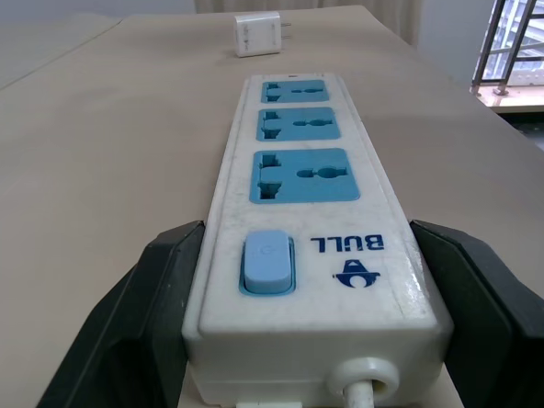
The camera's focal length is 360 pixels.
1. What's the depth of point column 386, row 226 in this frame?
9.6 centimetres.
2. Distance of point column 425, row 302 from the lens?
7.4 centimetres.
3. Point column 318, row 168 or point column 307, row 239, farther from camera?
Point column 318, row 168.
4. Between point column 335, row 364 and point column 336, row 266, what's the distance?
2.1 centimetres.
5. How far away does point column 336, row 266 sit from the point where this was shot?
8.5 centimetres.
